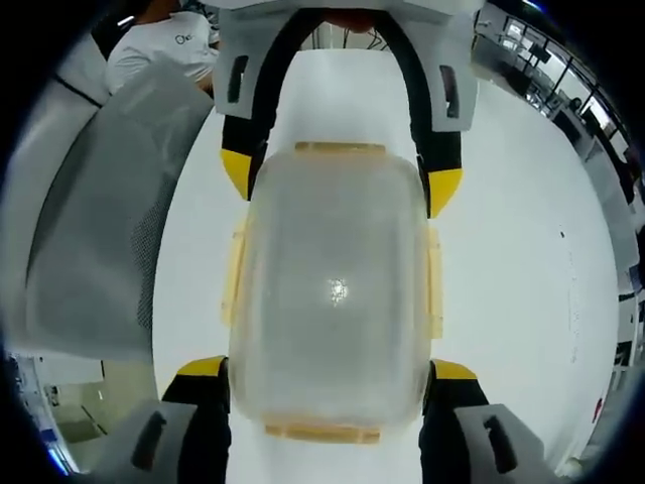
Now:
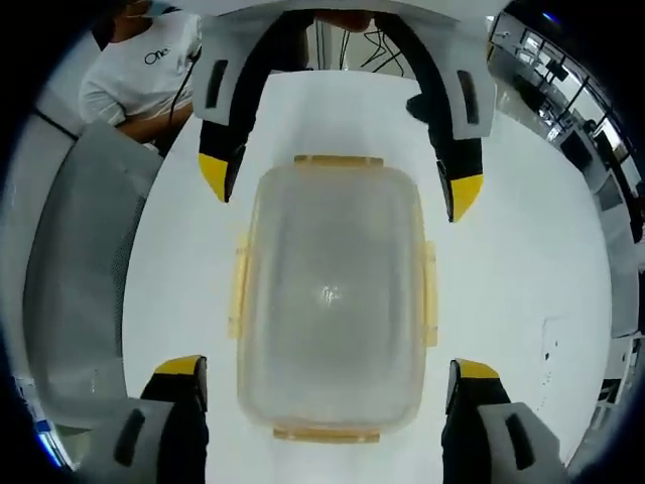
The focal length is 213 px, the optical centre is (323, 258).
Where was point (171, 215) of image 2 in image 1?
hidden
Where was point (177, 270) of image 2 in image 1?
hidden
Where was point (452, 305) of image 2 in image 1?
[475, 170]
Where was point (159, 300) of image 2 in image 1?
[226, 180]
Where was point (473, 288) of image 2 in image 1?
[486, 165]
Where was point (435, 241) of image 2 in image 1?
hidden
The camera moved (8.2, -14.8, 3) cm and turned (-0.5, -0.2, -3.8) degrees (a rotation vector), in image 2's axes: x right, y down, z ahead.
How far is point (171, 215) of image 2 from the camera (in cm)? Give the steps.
Match in image 1: hidden, so can't triangulate
Depth ≈ 21.3 cm
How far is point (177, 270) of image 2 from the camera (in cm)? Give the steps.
Match in image 1: hidden, so can't triangulate
Depth ≈ 19.4 cm
